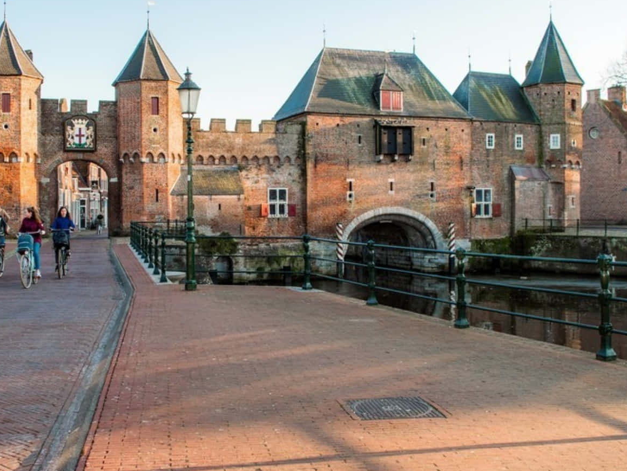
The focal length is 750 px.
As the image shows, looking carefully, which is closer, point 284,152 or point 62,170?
point 284,152

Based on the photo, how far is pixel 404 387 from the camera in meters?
5.98

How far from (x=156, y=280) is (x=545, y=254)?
28069 mm

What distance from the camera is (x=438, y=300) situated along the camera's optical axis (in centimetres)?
915

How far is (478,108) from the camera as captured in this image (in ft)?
148

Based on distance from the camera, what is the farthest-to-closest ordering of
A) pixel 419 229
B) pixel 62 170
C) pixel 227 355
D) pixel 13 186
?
pixel 62 170, pixel 419 229, pixel 13 186, pixel 227 355

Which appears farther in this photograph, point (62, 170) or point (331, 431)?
point (62, 170)

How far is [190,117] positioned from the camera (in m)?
13.8

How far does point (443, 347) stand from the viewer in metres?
7.75

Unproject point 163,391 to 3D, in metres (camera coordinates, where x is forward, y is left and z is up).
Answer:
(5.80, 1.17, -1.22)

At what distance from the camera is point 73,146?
126 feet

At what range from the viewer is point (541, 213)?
148ft

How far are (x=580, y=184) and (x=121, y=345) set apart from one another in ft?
165

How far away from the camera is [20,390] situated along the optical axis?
5878 millimetres

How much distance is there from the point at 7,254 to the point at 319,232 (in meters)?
20.1

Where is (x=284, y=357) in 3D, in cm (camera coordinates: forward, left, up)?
(713, 28, -115)

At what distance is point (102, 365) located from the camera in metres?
6.92

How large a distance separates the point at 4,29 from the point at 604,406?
3801 centimetres

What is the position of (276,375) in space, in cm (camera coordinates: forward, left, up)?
(636, 31, -118)

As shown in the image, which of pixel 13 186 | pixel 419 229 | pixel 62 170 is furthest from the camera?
pixel 62 170

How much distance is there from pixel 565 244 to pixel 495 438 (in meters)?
36.4

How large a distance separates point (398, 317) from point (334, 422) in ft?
16.8

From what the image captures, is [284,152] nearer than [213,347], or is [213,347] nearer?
[213,347]
